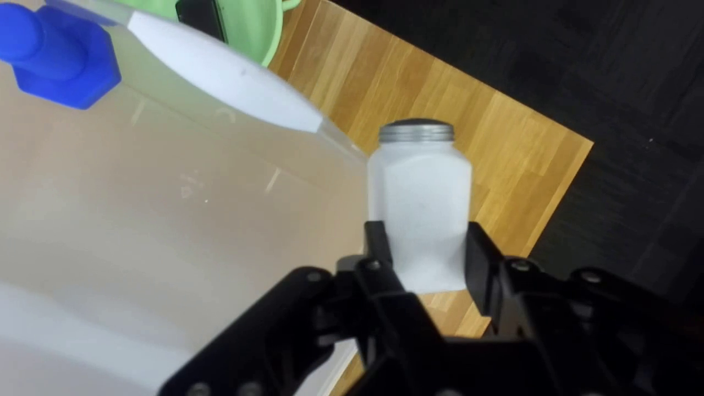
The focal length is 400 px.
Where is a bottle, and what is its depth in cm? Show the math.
Location: (421, 193)
Endpoints: (368, 206), (469, 206)
Span in pixels = 469 - 368 = 101 px
Physical span ≈ 4.0 cm
Distance = focal length × physical span / span in pixels = 400 × 4.0 / 101 = 15.8 cm
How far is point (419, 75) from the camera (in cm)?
44.9
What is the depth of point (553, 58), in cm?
128.3
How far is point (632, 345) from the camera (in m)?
0.111
